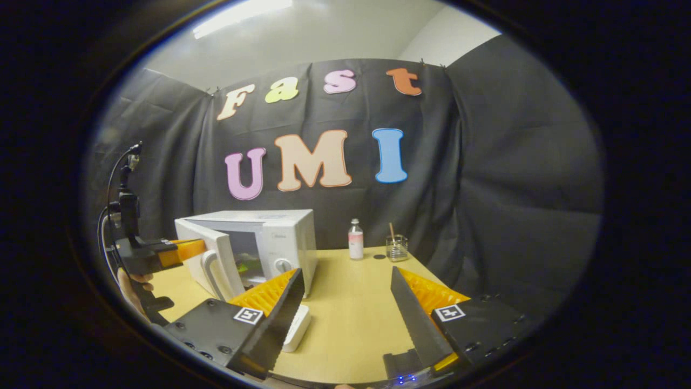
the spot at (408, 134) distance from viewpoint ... 82.5 cm.
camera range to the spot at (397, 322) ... 27.5 cm.
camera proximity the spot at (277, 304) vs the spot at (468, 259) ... The spot at (277, 304).
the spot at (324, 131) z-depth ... 83.3 cm.
